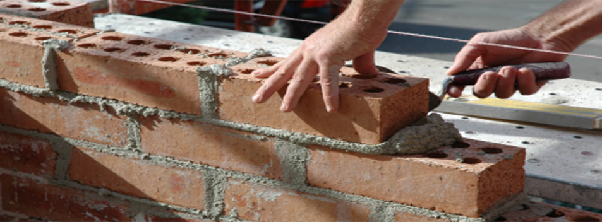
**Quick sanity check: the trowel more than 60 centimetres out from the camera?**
Yes

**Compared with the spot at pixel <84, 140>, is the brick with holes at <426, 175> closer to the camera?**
Yes

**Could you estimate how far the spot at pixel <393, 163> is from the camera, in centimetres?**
91.8

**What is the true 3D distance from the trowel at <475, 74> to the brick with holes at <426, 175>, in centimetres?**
23.1

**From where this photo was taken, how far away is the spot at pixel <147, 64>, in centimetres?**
100.1

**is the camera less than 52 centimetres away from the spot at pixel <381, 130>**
No

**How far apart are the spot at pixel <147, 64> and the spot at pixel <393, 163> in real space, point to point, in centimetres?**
29.8

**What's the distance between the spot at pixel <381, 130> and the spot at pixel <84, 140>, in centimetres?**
38.3

